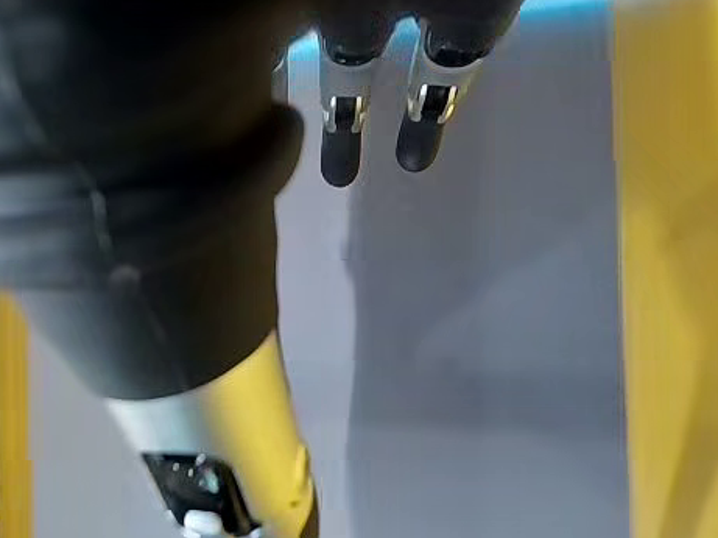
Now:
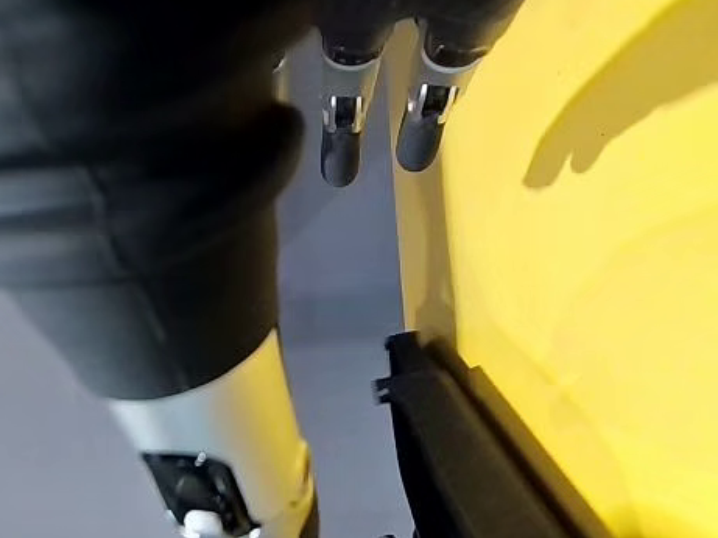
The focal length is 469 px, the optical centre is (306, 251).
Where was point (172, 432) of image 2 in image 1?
on the gripper
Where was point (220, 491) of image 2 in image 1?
on the gripper
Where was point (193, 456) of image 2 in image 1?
on the gripper
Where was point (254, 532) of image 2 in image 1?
moved
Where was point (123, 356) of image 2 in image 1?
on the gripper
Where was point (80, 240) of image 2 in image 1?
on the gripper
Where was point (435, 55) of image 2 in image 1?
on the gripper
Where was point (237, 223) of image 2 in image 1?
on the gripper
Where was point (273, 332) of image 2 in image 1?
on the gripper
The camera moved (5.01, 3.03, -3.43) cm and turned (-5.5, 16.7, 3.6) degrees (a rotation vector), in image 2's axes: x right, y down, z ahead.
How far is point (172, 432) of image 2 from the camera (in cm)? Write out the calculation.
In image 1: it moves with the camera, so can't triangulate
Depth ≈ 9.5 cm
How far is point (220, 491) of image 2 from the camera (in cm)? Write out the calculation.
In image 1: it moves with the camera, so can't triangulate
Depth ≈ 10.7 cm
